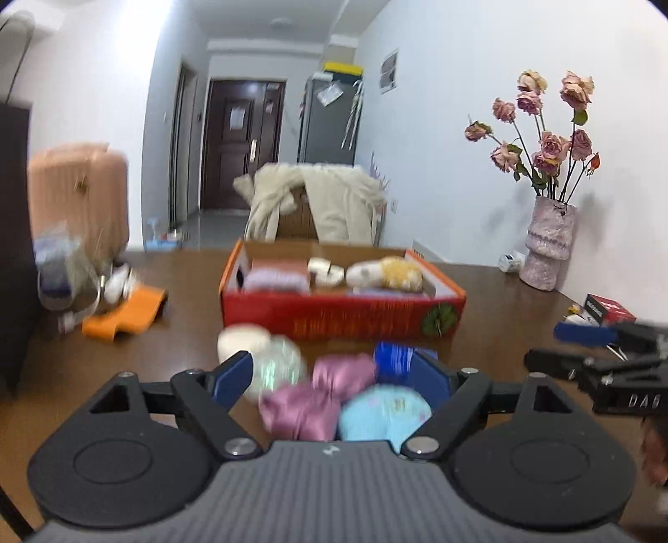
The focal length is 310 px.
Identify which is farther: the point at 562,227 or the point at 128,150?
the point at 128,150

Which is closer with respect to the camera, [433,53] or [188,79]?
[433,53]

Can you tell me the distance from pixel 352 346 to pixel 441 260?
1.126 m

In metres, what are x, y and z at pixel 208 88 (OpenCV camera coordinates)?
(-1.889, -2.873, 3.820)

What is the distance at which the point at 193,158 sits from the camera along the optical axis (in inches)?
154.24

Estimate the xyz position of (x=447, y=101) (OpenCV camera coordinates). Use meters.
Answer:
(0.564, -0.870, 1.284)

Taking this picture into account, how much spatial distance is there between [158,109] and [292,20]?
195.2 cm

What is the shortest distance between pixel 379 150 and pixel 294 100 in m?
2.671

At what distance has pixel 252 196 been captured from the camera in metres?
1.191

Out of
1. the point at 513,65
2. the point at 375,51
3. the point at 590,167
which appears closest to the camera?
the point at 590,167

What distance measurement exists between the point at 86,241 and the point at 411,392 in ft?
1.877

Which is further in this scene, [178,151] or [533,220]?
[178,151]

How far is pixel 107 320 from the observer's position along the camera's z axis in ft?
1.135

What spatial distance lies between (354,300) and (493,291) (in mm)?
431

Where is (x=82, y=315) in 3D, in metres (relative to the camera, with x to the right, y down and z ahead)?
(-0.372, 0.055, 0.351)

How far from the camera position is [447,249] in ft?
4.482

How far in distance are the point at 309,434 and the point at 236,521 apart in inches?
7.94

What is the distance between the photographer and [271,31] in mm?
3135

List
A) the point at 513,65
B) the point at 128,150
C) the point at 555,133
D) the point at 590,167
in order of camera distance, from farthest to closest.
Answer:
the point at 128,150 > the point at 513,65 > the point at 555,133 > the point at 590,167

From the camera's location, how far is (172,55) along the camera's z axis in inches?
87.80

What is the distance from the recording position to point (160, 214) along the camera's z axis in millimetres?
2922

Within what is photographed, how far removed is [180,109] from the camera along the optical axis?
318.4 cm

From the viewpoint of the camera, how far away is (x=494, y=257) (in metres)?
1.027
